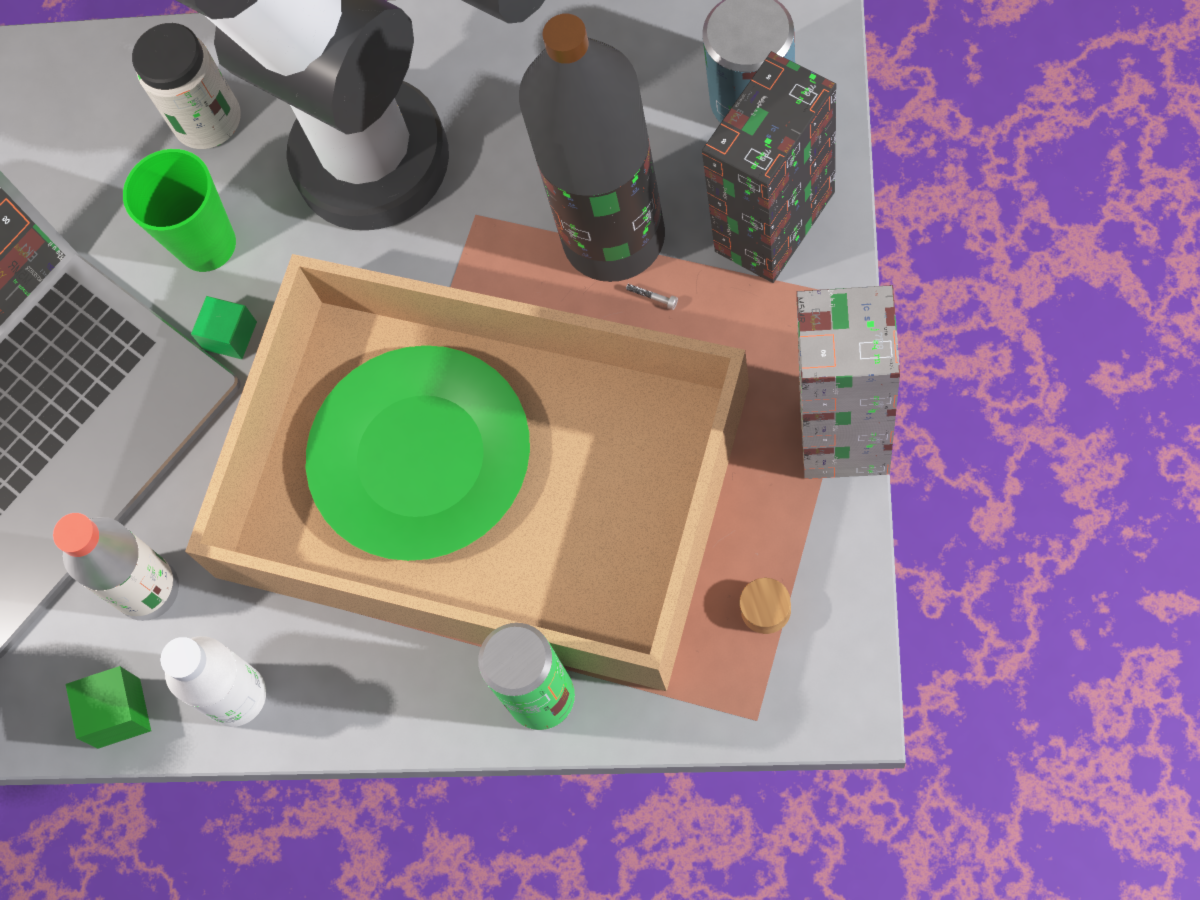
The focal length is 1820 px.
The depth of the bolt at 654,296 is 1.5 m.
The scene depth at the bottle at 116,565 is 1.4 m.
The cylinder at 765,605 appears at a camera distance of 1.4 m.
Taking depth into account, the cylinder at 765,605 and point 153,12 are 1.8 m apart.
The cube at 224,327 has a depth from the camera of 1.5 m.
